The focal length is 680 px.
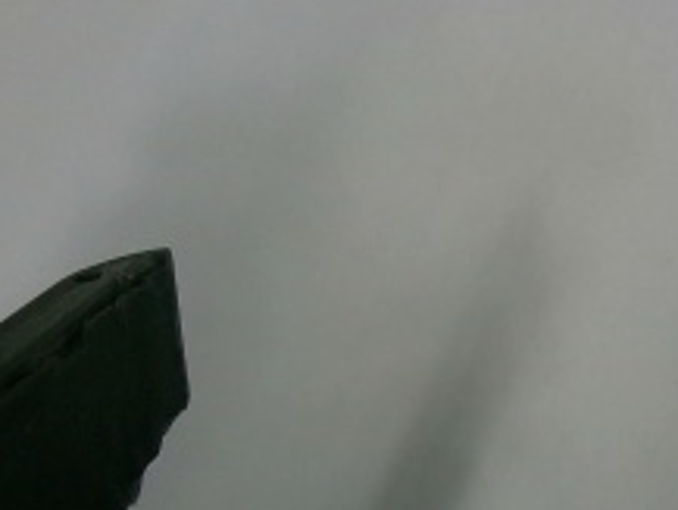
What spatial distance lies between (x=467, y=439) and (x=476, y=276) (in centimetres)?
4.8

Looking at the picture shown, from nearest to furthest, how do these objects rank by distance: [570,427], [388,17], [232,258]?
1. [570,427]
2. [232,258]
3. [388,17]

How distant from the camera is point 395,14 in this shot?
0.23 metres

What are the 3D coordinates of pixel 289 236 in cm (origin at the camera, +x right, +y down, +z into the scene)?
(-1.4, -0.6, 20.9)

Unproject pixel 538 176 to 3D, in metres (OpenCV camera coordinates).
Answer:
(0.064, -0.025, 0.209)

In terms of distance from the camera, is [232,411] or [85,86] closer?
[232,411]

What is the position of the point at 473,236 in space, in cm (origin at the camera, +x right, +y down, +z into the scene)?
(4.2, -0.6, 20.5)

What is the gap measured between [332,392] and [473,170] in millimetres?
81

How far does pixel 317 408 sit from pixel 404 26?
0.418ft

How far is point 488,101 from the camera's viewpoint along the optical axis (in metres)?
0.22

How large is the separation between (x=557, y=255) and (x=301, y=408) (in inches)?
3.49

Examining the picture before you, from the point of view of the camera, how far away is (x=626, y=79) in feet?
0.71

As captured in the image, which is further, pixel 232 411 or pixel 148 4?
pixel 148 4

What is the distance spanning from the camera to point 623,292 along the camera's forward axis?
197mm

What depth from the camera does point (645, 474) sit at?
0.18 metres

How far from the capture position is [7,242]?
214 mm

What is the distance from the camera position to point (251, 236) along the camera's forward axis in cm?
21.0

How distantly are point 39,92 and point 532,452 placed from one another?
185mm

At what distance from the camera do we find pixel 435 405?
192mm

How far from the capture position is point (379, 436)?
0.19 metres

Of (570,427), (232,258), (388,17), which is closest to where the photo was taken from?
(570,427)

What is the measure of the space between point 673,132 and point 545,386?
0.10 m

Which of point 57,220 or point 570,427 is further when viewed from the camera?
point 57,220
